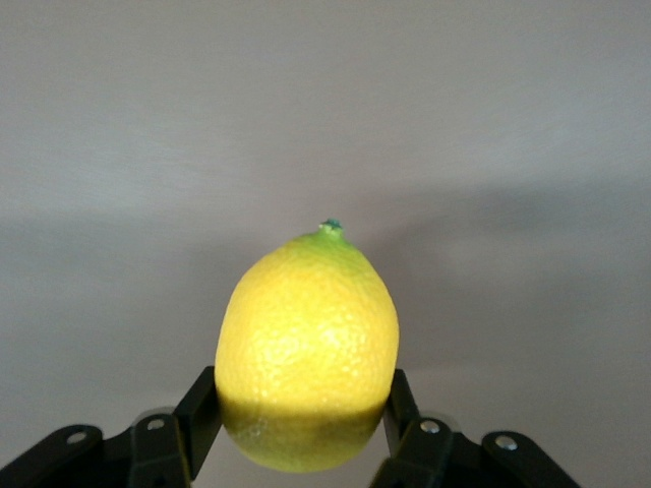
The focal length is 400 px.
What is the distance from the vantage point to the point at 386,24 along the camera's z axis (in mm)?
204

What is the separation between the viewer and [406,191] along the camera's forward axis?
214 millimetres

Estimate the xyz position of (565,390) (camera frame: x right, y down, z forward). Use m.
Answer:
(0.138, 0.083, 0.228)

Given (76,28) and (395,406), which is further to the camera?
(76,28)

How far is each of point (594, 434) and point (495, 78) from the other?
213 mm

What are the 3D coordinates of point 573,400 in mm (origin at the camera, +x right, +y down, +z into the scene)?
(143, 89, 229)

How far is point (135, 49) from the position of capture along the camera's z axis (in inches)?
8.16

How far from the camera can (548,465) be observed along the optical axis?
0.095 m

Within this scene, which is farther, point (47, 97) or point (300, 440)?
point (47, 97)

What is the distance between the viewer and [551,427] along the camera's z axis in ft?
0.756

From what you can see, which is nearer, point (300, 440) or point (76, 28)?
point (300, 440)

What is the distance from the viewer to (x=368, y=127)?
0.210 meters

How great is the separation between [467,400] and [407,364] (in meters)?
0.042

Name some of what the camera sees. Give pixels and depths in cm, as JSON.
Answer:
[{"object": "small oval bright-yellow lemon", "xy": [307, 345], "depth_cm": 11.4}]

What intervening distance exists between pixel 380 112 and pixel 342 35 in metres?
0.045

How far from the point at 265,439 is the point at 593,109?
0.226 metres

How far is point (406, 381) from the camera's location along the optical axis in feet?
0.468

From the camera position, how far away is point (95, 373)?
0.230 m
